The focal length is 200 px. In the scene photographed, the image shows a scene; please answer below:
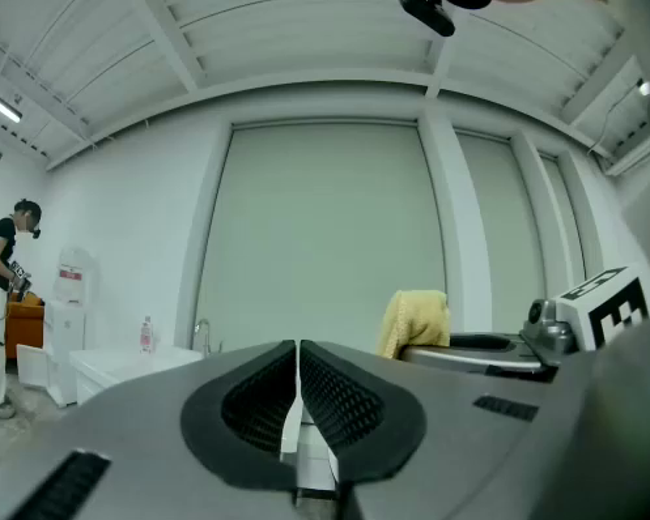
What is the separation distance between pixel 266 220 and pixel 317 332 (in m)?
0.774

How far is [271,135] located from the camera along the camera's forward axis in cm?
141.1

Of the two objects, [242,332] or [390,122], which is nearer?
[242,332]

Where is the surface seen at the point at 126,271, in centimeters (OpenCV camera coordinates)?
(-141.8, 11.6, 100.7)

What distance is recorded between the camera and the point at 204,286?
1150 mm

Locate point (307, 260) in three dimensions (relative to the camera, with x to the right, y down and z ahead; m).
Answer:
(-0.101, 0.005, 1.184)

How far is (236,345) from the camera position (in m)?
1.074

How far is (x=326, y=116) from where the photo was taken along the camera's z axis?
1410 mm

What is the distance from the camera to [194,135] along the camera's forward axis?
1.245 meters

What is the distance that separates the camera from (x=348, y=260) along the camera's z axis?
1184 mm

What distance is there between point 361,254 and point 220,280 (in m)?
0.906

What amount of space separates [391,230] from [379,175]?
1.356ft

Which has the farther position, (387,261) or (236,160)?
(236,160)

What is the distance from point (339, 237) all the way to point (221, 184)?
983 millimetres

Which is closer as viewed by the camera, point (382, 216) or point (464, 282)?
point (464, 282)

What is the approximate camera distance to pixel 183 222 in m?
1.065

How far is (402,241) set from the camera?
1212mm

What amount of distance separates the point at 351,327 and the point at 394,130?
59.83 inches

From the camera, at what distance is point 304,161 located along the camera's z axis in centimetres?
134.3

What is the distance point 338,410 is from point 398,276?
3.841 feet

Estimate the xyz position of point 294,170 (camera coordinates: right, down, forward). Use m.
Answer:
(-0.207, -0.649, 1.326)
